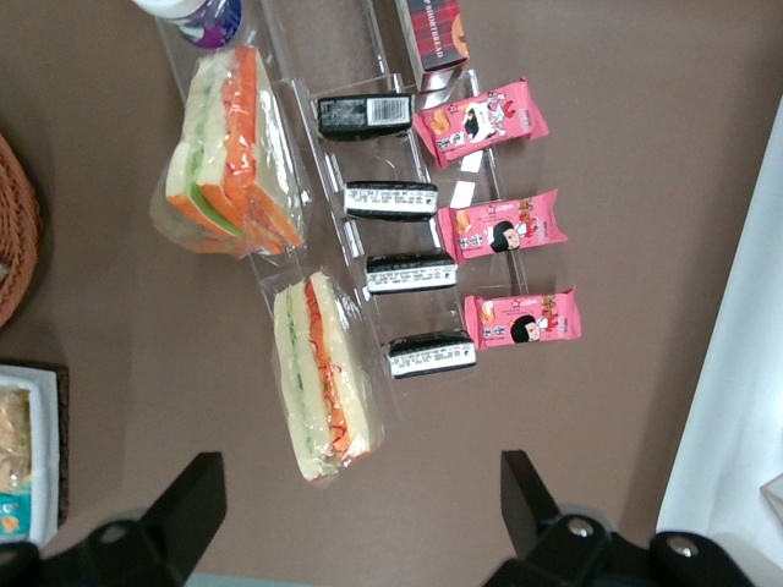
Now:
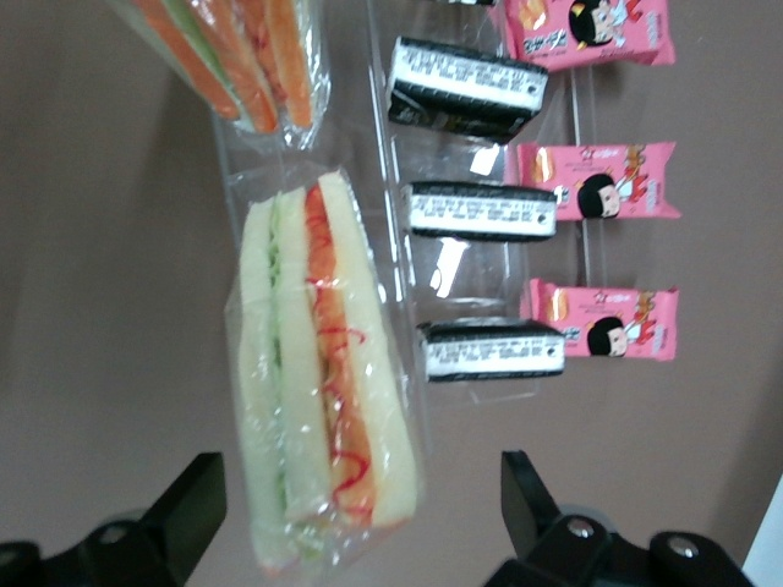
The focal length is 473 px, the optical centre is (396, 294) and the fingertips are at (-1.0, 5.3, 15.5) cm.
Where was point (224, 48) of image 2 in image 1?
[246, 228]
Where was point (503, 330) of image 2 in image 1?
[434, 343]
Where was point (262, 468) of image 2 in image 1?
[299, 437]
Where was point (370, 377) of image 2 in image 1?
[345, 389]
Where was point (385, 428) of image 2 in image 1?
[353, 412]
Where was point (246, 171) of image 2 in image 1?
[269, 277]
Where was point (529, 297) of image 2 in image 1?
[468, 309]
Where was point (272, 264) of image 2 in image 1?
[291, 332]
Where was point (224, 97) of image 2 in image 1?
[252, 246]
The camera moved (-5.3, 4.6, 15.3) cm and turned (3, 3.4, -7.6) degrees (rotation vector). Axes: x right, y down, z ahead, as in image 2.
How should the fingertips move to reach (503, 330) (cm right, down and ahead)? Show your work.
Match in image 1: (434, 343)
Lens distortion: small
Without the rotation = (434, 343) rotated by (-3, -3.4, 7.6) degrees = (398, 371)
Shift in x = 398 - 503 = -105 px
Pixels from centre = 398 - 396 = 2 px
Depth = (focal length * move right - pixels from centre * move ahead) / shift = (473 * (-5.3) - 2 * 15.3) / (-105) = (-2506.9 - 30.6) / (-105) = -2537.5 / (-105) = 24.2 cm
Right of the camera = (x - centre x) * depth / focal length = (503 - 396) * 24.2 / 473 = 5.5 cm
Down from the camera = (y - centre y) * depth / focal length = (330 - 294) * 24.2 / 473 = 1.8 cm
From the fingertips = (right, down, depth) - fingertips = (5.5, 1.8, 24.2) - (-1.0, 5.3, 15.5) = (6.5, -3.5, 8.7) cm
Between the fingers? no
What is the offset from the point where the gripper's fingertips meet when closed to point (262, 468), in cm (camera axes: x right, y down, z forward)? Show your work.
Match in image 1: (299, 437)
Lens distortion: small, but the parallax is too slight for a reliable depth
Estimated depth: about 13.7 cm
Right of the camera = (x - centre x) * depth / focal length = (262 - 396) * 13.7 / 473 = -3.9 cm
Down from the camera = (y - centre y) * depth / focal length = (468 - 294) * 13.7 / 473 = 5.0 cm
From the fingertips = (right, down, depth) - fingertips = (-3.9, 5.0, 13.7) - (-1.0, 5.3, 15.5) = (-2.9, -0.3, -1.8) cm
Between the fingers? maybe
